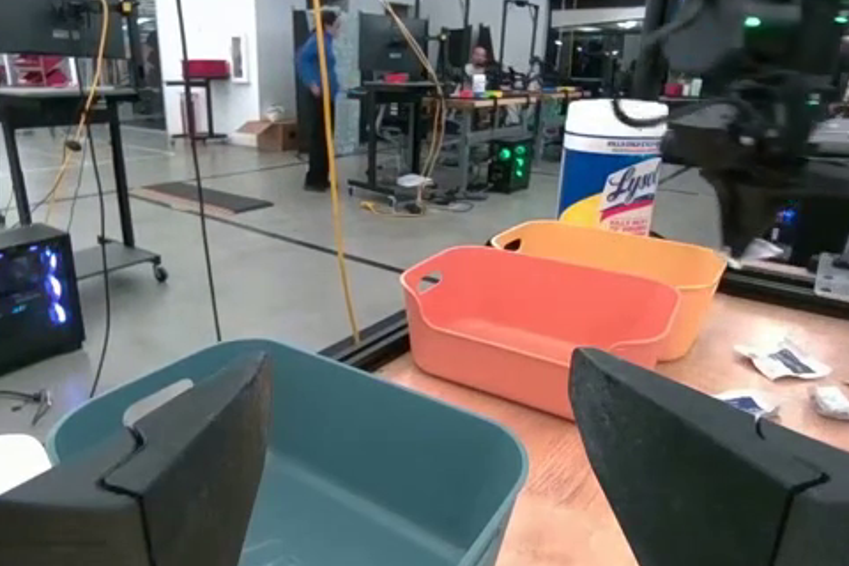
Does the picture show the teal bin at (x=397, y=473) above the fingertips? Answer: no
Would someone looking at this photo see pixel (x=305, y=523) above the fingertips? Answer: no
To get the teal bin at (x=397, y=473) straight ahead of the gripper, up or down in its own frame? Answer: down
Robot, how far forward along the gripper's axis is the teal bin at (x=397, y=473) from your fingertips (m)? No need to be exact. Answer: 0.16
